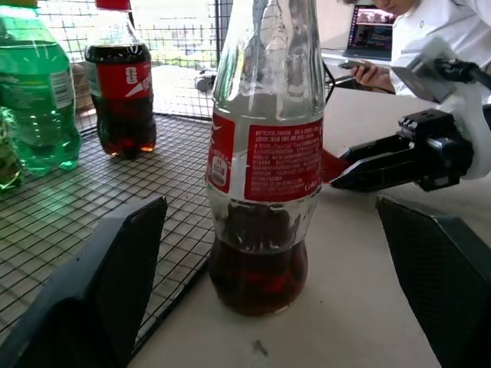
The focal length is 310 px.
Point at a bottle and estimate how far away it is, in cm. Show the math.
Pixel: (263, 170)
Edge pixels: (209, 154), (320, 159)
Size in the image = √((320 − 209)² + (159 − 154)²) = 111 px
Actual size ≈ 4.9 cm
Depth = focal length × actual size / size in the image = 310 × 4.9 / 111 = 13.7 cm
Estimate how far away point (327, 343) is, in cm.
15.1
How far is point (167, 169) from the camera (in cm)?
30.9
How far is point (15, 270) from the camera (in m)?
0.18
